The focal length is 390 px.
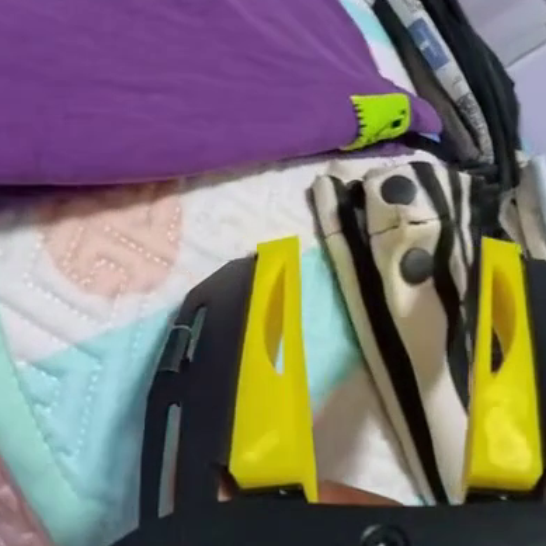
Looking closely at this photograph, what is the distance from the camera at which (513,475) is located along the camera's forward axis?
55 mm

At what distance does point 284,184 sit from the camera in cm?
22.8

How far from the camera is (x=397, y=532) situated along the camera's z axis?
0.162ft

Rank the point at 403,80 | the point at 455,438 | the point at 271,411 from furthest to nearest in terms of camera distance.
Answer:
the point at 403,80 > the point at 455,438 > the point at 271,411

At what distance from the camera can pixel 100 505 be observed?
0.398 feet

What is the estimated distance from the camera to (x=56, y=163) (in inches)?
4.97

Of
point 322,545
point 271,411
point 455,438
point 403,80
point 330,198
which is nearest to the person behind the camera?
point 322,545

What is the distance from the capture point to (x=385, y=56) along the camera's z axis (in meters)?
0.495

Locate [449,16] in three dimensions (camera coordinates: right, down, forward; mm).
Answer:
(257, -411, 498)

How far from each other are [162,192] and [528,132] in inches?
72.70

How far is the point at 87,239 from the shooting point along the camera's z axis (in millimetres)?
156

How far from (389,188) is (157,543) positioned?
184 millimetres

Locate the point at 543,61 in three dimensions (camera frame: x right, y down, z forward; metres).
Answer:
(1.169, -0.972, 1.317)

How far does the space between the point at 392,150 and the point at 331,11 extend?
156 mm

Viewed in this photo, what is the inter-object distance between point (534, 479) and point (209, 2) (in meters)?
0.252

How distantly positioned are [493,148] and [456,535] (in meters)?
0.598

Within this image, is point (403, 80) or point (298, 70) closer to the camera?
point (298, 70)

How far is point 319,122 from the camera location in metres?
0.222

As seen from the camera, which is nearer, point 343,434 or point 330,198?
point 343,434

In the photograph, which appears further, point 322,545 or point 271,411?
point 271,411

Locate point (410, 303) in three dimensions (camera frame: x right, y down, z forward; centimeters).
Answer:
(6.7, 1.6, 18.8)

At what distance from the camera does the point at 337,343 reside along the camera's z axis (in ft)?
0.674

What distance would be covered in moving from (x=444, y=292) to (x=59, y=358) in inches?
6.87
